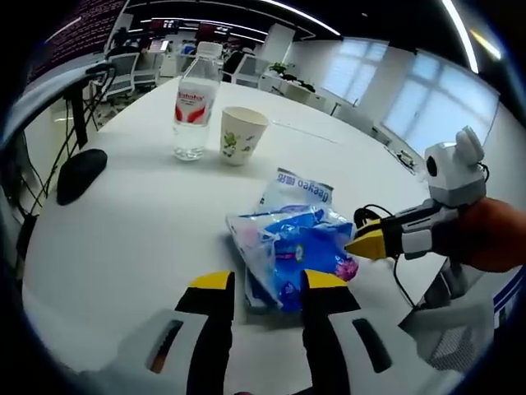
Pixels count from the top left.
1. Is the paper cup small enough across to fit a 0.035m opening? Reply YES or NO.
NO.
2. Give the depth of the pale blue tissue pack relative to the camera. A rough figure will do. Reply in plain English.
I'd say 0.26m.
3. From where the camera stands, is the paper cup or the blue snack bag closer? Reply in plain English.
That's the blue snack bag.
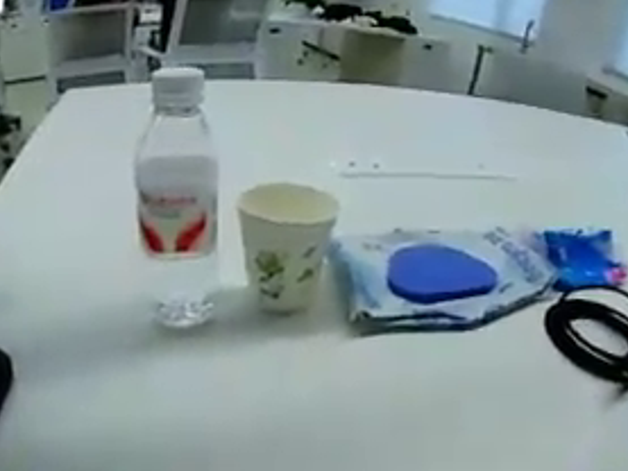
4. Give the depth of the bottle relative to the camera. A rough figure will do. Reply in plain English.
I'd say 0.26m.
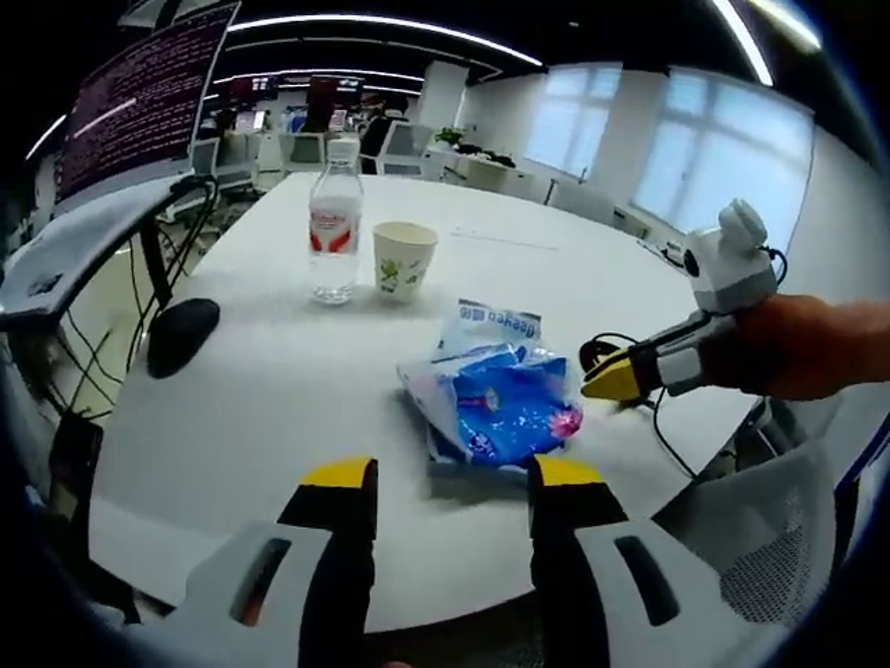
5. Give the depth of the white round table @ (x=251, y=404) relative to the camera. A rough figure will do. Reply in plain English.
I'd say 0.19m.
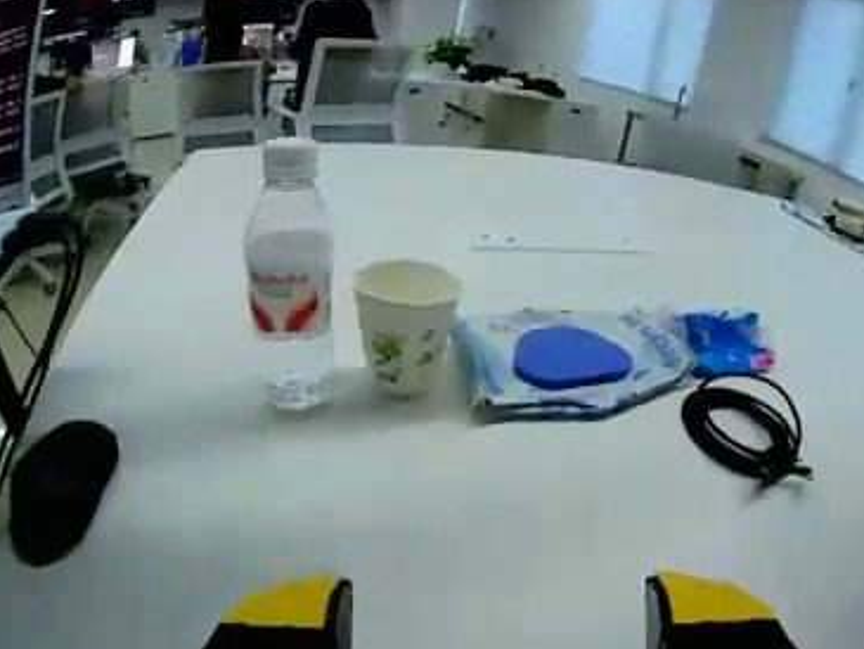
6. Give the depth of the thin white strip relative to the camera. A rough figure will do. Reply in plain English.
I'd say 0.67m.
